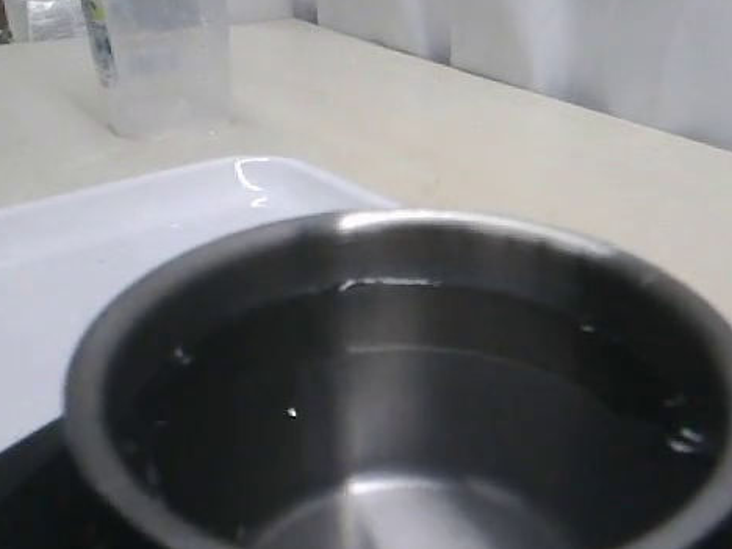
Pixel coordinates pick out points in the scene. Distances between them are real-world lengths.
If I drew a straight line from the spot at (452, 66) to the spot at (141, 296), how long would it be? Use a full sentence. The vector from the spot at (452, 66) to the spot at (141, 296) has a length of 50.2 centimeters.
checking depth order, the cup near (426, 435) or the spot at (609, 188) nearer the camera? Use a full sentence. From the camera's viewpoint, the closer of the cup near (426, 435) and the spot at (609, 188) is the cup near (426, 435).
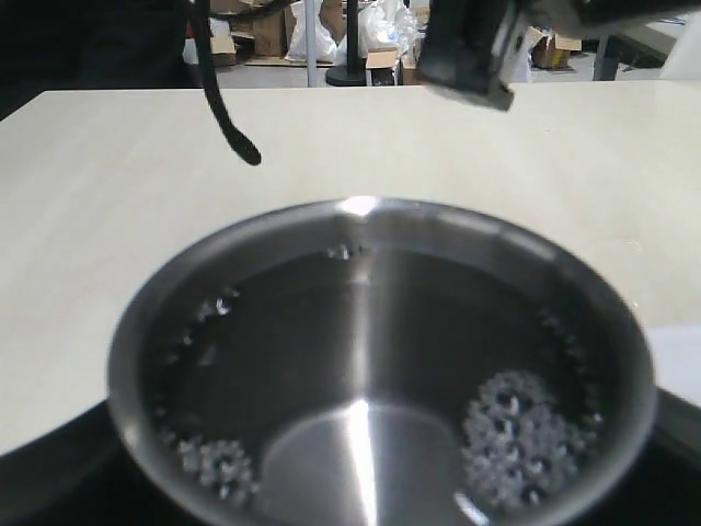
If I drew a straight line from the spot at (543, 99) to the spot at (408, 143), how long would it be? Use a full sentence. The vector from the spot at (543, 99) to the spot at (408, 143) has a length of 17.0 centimeters.
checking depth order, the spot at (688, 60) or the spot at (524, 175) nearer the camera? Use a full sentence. From the camera's viewpoint, the closer of the spot at (688, 60) and the spot at (524, 175) is the spot at (524, 175).
